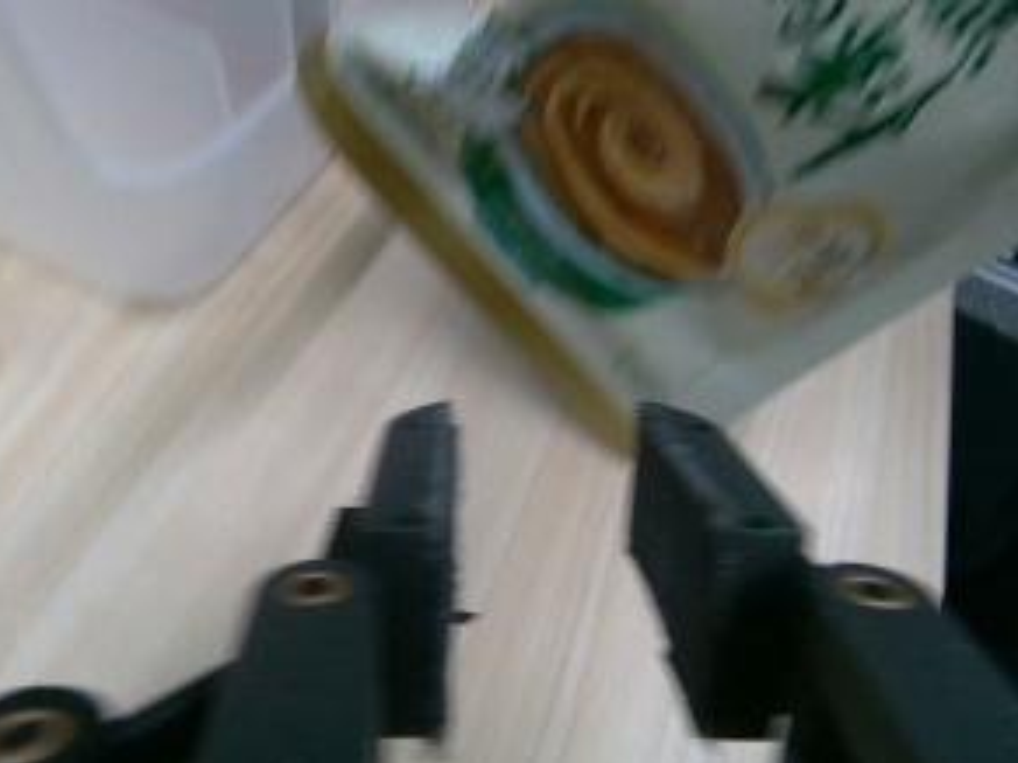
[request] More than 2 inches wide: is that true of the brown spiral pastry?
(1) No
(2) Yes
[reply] 1
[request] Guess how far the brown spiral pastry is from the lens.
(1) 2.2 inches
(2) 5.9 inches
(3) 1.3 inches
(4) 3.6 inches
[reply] 2
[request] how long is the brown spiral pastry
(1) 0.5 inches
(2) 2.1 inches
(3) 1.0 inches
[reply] 2
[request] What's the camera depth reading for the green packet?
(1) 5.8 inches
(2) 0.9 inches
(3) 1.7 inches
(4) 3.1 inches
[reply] 1
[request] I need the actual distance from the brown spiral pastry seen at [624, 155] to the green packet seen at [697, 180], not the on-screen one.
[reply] 0.6 inches
